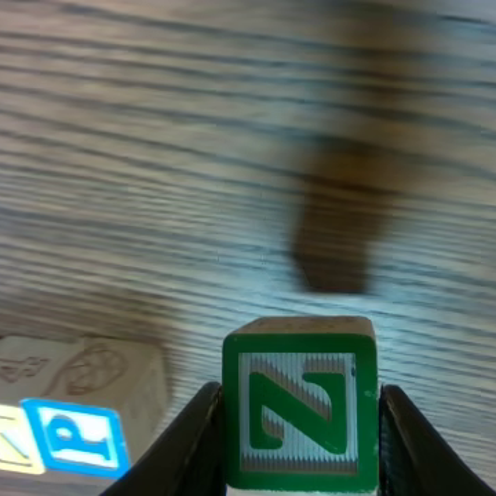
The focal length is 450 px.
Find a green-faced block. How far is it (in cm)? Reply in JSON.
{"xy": [299, 360], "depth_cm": 8.4}
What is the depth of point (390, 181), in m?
0.114
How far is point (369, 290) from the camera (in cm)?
12.9
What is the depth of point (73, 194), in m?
0.130
